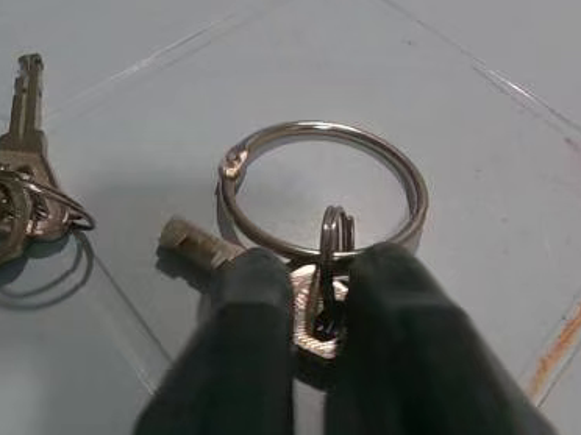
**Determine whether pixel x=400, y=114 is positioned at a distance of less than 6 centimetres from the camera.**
no

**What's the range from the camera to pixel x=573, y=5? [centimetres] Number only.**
18

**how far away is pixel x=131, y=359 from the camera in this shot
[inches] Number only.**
4

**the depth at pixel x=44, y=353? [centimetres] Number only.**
10

